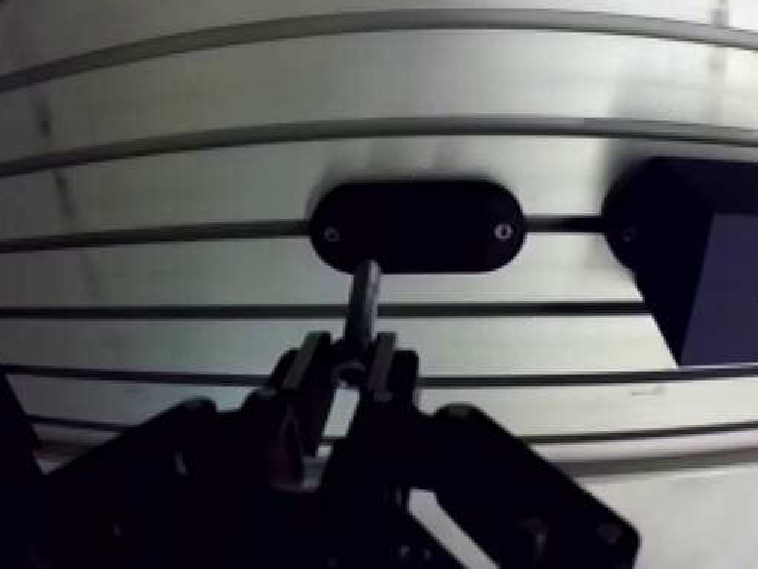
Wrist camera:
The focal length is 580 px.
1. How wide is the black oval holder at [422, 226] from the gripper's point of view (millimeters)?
44 mm
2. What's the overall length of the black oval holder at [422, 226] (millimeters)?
102 mm
